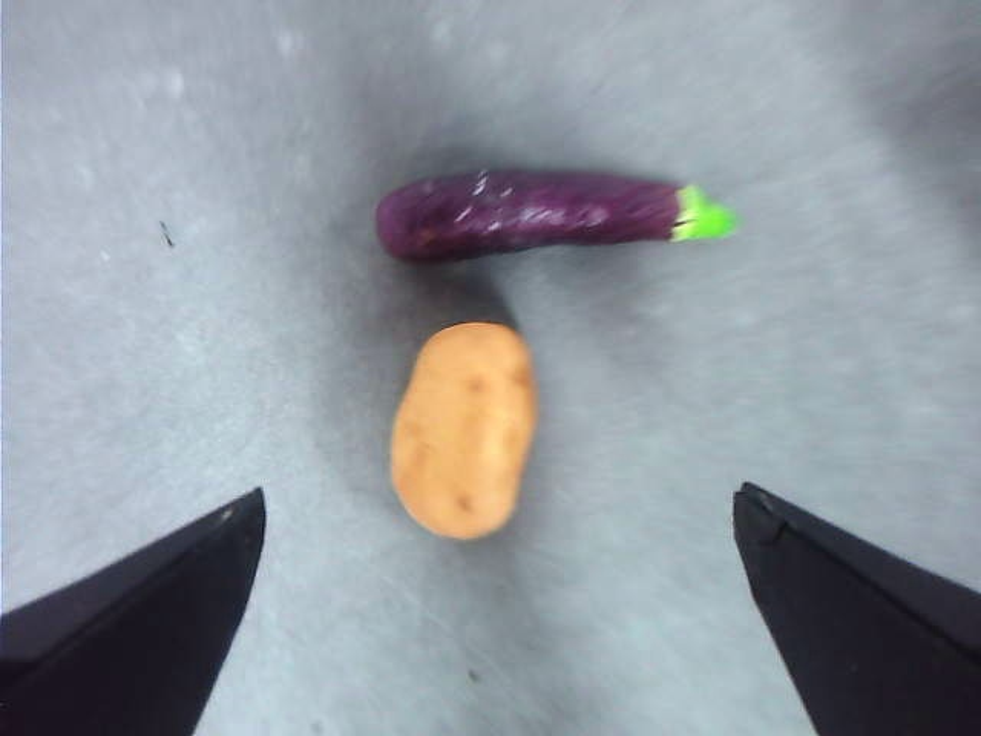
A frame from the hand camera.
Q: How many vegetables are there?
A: Two vegetables
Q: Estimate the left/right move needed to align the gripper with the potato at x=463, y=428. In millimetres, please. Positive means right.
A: -15
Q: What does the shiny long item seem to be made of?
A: It seems to be made of glossy plastic or a similar imitation material.
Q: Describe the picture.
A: A purple eggplant with a green end and an orange-tan potato lie on a grey surface, with dark gripper fingers at the lower corners.
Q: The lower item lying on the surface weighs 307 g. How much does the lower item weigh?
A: It weighs 307 g.
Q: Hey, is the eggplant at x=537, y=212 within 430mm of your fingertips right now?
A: Yes.
